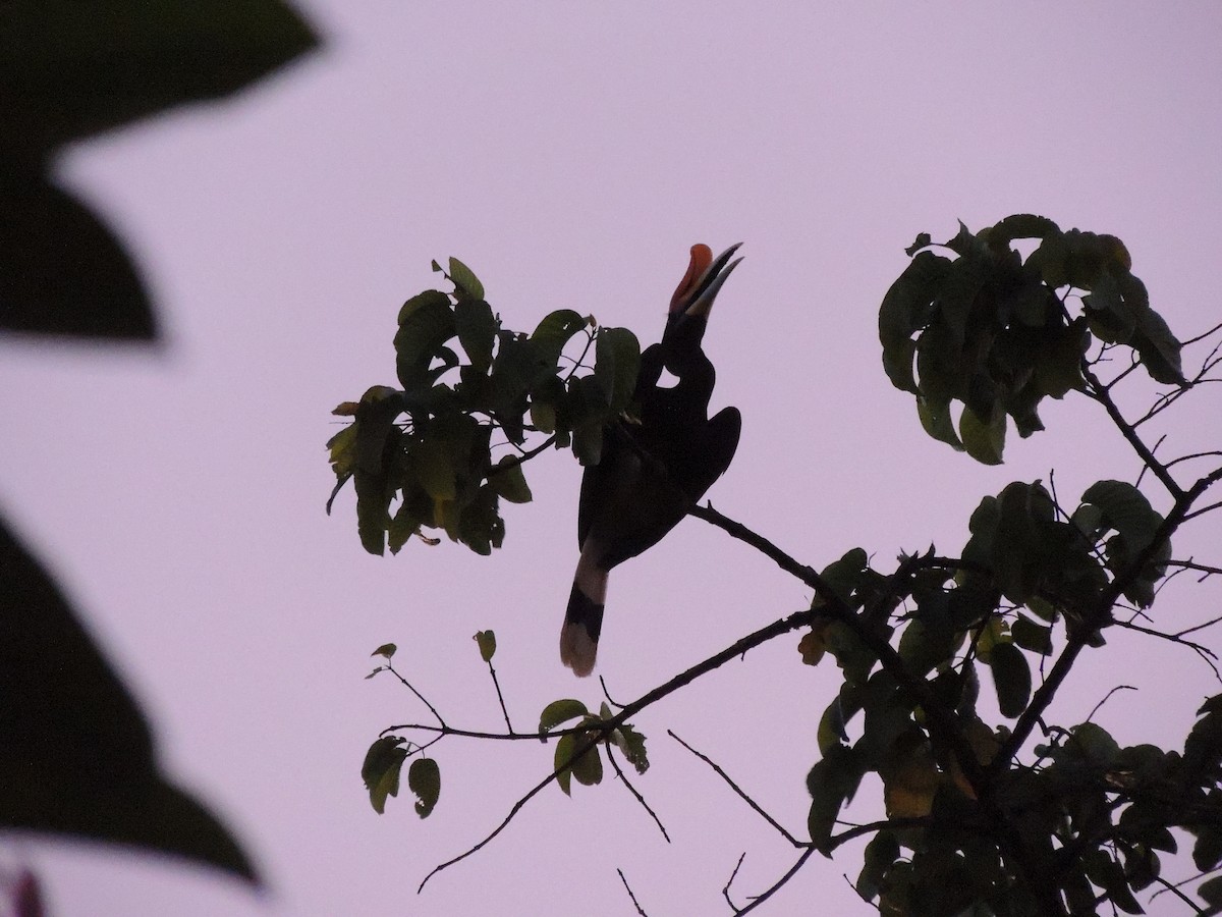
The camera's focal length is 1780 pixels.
**Question:** I need the length of the bare twig at [621, 717]. Tell me briefly.
**Answer:** close to 0.74 m

**Question:** How far away from the viewer does the bare twig at [621, 717] sit? Answer in a sentence.
**Answer:** It's about 2.79 m away.

